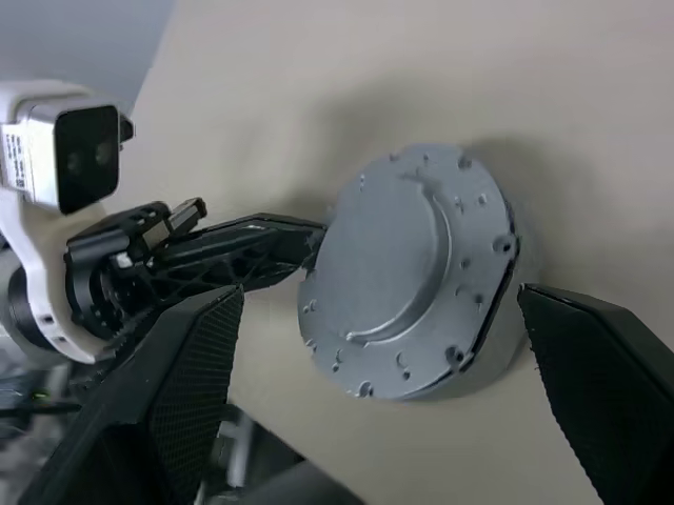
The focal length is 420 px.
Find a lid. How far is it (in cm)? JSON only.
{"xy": [411, 263], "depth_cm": 13.5}
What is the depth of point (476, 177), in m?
0.131
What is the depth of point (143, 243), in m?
0.163
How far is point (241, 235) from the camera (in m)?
0.158
